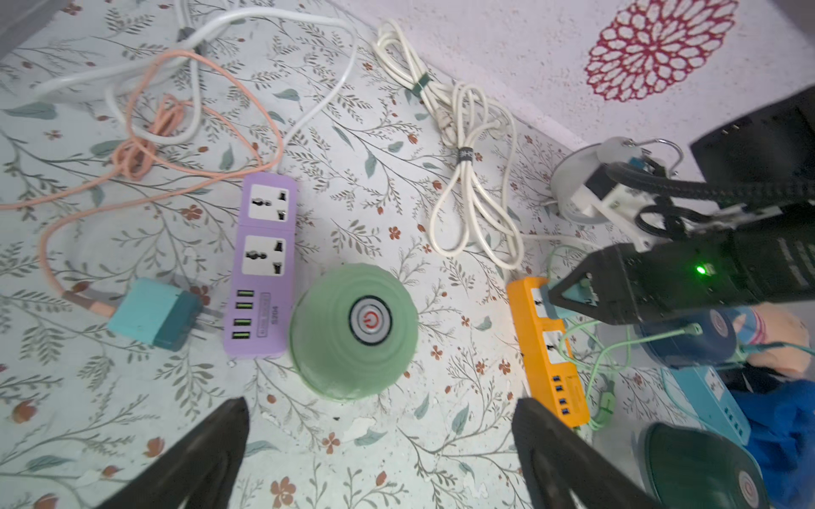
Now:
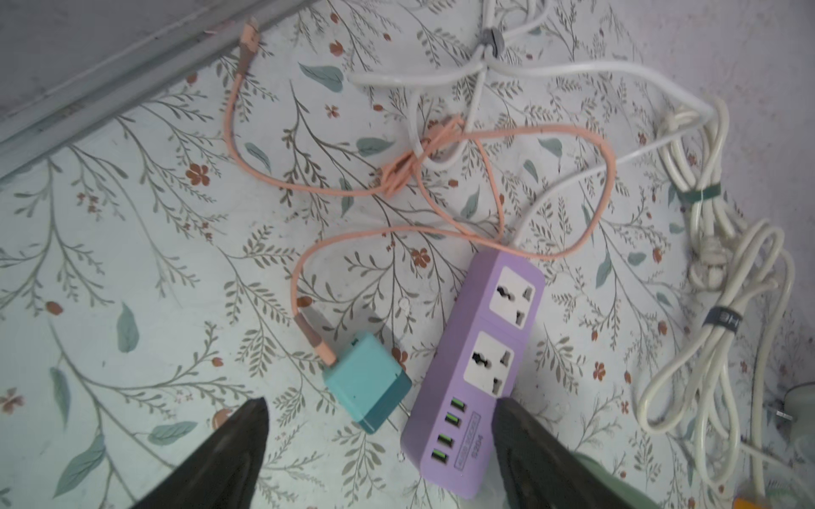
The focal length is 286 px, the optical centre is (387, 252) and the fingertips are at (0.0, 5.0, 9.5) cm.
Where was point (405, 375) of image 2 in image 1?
[191, 294]
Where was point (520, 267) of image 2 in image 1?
[268, 179]
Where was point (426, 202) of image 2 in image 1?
[180, 171]
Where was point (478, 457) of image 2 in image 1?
[278, 322]
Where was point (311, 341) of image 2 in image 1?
[86, 307]
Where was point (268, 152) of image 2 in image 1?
out of view
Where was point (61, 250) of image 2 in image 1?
out of view
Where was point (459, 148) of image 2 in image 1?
[193, 121]
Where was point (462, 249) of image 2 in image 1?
[231, 192]
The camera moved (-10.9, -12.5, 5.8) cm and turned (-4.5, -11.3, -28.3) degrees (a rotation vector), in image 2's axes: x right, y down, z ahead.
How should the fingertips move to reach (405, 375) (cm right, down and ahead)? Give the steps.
Match in image 1: (191, 294)
Lens distortion: small
Without the rotation = (191, 294) rotated by (4.5, 11.3, 28.3) degrees = (271, 194)
Shift in y = 194 − 375 = -181 px
Pixels from centre = 194 − 252 = -58 px
Depth = (focal length × move down − pixels from centre × move ahead) / shift = (286 × (-12.5) − (-58) × 5.8) / (-181) = (-3575 − (-336.4)) / (-181) = -3238.6 / (-181) = 17.9 cm
Right of the camera ≈ 1.1 cm
Down from the camera ≈ 7.3 cm
Offset = (right, down, depth) − fingertips = (1.1, 7.3, 17.9) − (0.0, 5.0, 9.5) = (1.1, 2.3, 8.4) cm
Between the fingers? no
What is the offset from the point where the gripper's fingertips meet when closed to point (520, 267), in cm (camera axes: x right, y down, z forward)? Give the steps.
Match in image 1: (268, 179)
Lens distortion: small
Without the rotation = (268, 179) rotated by (4.5, 11.3, 28.3) degrees = (378, 125)
Shift in x = 378 − 520 = -142 px
Pixels from centre = 378 − 387 = -9 px
Depth = (focal length × move right − pixels from centre × move ahead) / shift = (286 × (-10.9) − (-9) × 5.8) / (-142) = (-3117.4 − (-52.2)) / (-142) = -3065.2 / (-142) = 21.6 cm
Right of the camera = (x − centre x) × depth / focal length = (520 − 387) × 21.6 / 286 = 10.0 cm
Down from the camera = (y − centre y) × depth / focal length = (267 − 252) × 21.6 / 286 = 1.1 cm
Offset = (right, down, depth) − fingertips = (10.0, 1.1, 21.6) − (0.0, 5.0, 9.5) = (10.0, -3.9, 12.1) cm
Between the fingers? no
